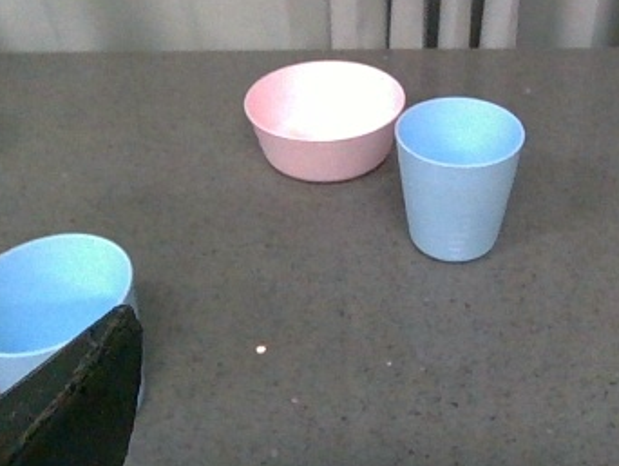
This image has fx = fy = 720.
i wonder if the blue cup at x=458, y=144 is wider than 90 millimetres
no
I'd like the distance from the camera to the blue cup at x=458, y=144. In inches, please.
18.6 inches
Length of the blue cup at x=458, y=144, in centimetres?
10.3 centimetres
